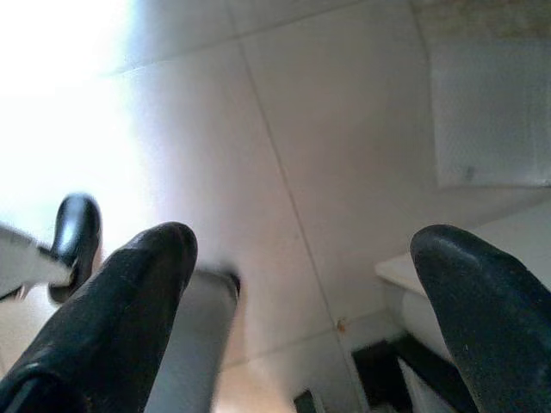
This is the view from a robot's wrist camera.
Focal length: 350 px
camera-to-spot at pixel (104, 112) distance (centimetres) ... 63.8
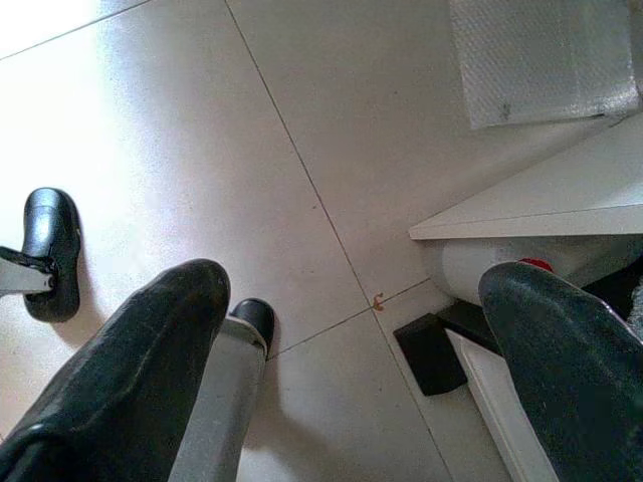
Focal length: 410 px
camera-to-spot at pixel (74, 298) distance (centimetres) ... 59.8
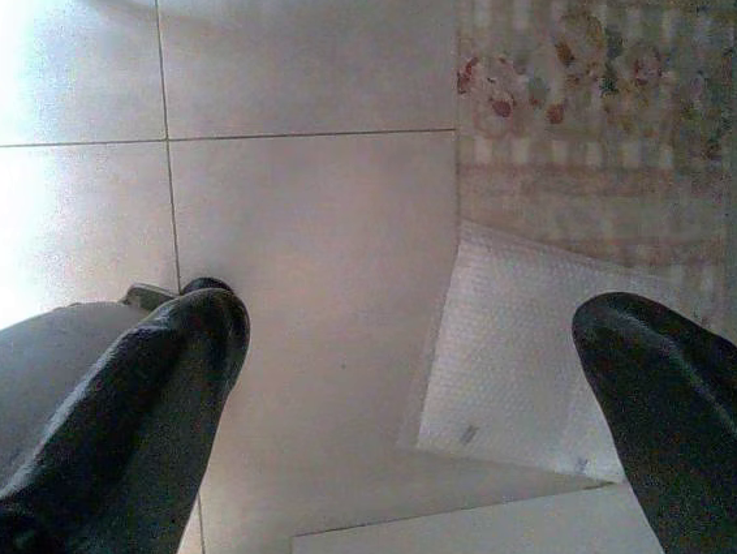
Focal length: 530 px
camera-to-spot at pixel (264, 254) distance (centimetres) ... 63.3
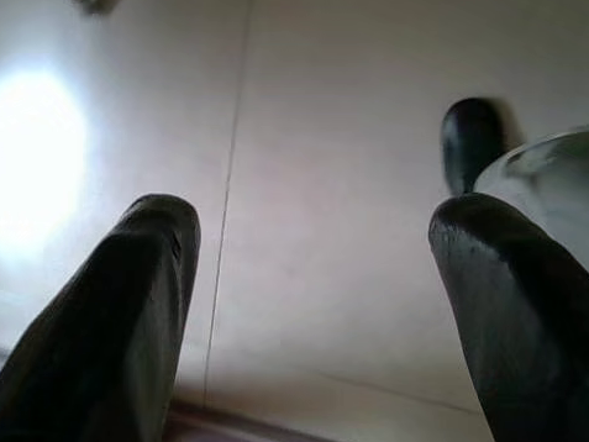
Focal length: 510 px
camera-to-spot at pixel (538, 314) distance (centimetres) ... 6.6
